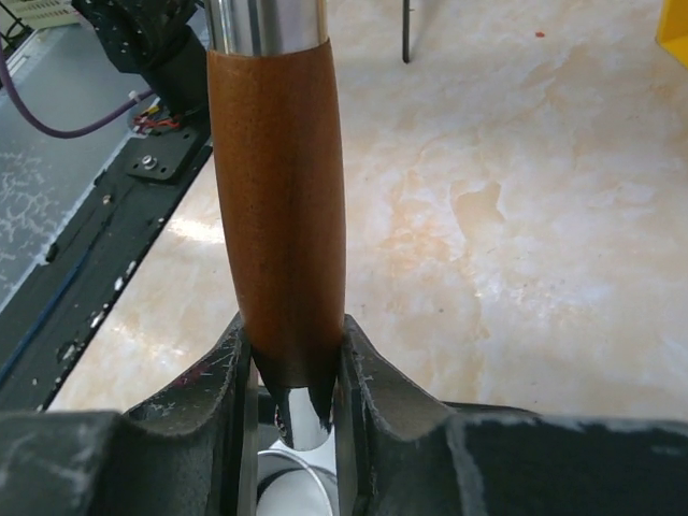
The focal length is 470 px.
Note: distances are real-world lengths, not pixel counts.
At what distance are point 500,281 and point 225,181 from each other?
20.0cm

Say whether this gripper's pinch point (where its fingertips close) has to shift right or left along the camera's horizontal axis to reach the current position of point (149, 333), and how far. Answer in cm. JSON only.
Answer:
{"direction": "left", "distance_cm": 12.6}

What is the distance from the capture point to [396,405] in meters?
0.08

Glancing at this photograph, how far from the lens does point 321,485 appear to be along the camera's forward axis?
0.708 ft

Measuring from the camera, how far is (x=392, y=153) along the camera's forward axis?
0.33 metres

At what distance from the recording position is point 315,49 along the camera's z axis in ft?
0.26

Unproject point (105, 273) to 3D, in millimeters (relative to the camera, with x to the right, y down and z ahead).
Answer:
(-199, 13, 375)

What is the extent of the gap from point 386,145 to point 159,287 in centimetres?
20.1

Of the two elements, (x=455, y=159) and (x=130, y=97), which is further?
(x=130, y=97)

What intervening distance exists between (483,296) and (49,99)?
626 mm

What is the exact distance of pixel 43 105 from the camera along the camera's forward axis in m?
0.59

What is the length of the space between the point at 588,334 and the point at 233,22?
21.6 cm

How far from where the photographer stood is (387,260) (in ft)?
0.95

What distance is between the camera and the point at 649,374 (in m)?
0.21

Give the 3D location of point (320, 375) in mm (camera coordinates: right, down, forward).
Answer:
(-6, 29, 115)

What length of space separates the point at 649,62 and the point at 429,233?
0.17 metres

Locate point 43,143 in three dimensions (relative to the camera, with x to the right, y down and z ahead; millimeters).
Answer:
(-362, -138, 535)

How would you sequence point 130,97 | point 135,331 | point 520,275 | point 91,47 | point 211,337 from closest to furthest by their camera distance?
point 520,275, point 211,337, point 135,331, point 130,97, point 91,47

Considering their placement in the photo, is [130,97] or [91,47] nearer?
[130,97]

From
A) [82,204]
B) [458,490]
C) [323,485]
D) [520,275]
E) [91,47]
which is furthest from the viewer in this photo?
[91,47]

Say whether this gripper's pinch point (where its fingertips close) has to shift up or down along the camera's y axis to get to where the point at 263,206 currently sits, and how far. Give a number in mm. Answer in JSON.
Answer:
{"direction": "up", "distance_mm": 31}

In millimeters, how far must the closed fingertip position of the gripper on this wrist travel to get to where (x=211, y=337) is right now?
177

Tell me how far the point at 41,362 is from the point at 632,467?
16.21 inches

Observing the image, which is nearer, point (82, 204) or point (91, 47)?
point (82, 204)

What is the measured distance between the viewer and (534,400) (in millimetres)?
220

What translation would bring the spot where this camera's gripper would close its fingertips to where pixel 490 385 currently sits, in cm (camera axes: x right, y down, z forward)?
(8.5, 4.1, 8.2)

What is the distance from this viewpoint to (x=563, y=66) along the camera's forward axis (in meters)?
0.32
